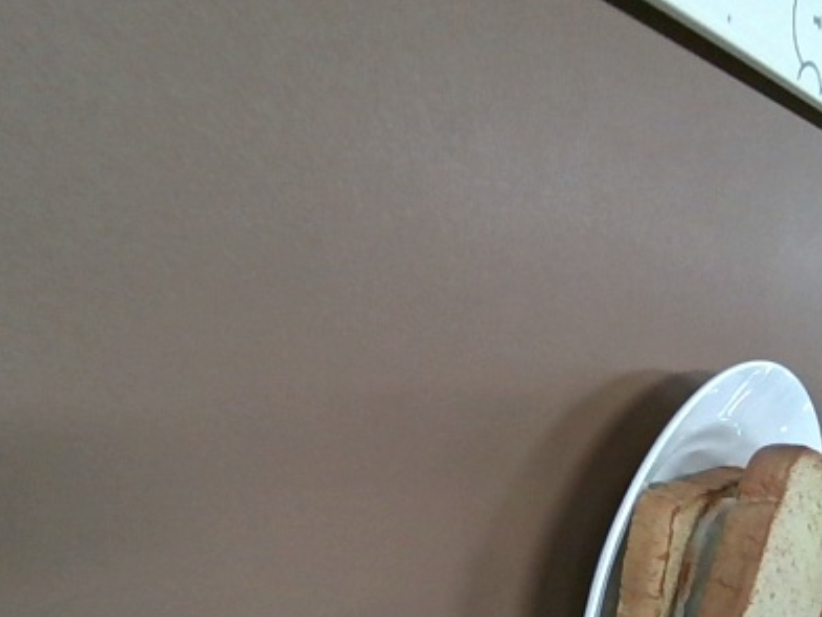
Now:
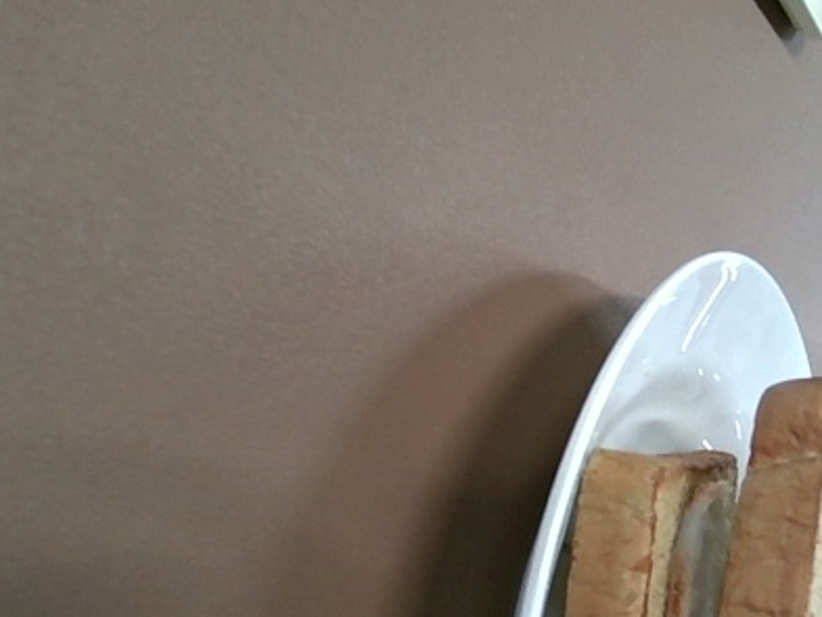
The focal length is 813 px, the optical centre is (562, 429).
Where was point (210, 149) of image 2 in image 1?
[467, 370]
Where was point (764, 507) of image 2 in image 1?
[737, 528]
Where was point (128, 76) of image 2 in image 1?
[440, 350]
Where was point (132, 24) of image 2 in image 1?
[442, 328]
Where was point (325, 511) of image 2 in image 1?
[504, 522]
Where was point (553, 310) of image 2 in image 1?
[631, 395]
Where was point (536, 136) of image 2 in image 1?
[627, 298]
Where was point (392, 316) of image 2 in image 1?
[541, 423]
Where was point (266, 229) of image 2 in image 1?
[487, 397]
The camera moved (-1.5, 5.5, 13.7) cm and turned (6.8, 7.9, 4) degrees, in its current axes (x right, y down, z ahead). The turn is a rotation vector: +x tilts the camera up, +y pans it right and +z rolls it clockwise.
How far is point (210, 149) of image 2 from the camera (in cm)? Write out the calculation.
Same point in image 1: (467, 370)
Lens distortion: small
Corrected for the turn = (467, 370) rotated by (-6.8, -7.9, -4) degrees = (350, 477)
Shift in y = 477 - 149 = 328 px
Pixels from centre = 477 - 429 = 48 px
Depth = (focal length × move down - pixels from centre × move ahead) / shift = (813 × 5.5 - 48 × 13.7) / 328 = (4471.5 - 657.6) / 328 = 3813.9 / 328 = 11.6 cm
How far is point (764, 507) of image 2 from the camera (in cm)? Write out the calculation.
Same point in image 1: (737, 528)
Lens distortion: small
Corrected for the turn = (737, 528) rotated by (-6.8, -7.9, -4) degrees = (635, 616)
Shift in x = 635 - 764 = -129 px
Pixels from centre = 635 - 562 = 73 px
Depth = (focal length × move right - pixels from centre × move ahead) / shift = (813 × (-1.5) - 73 × 13.7) / (-129) = (-1219.5 - 1000.1) / (-129) = -2219.6 / (-129) = 17.2 cm
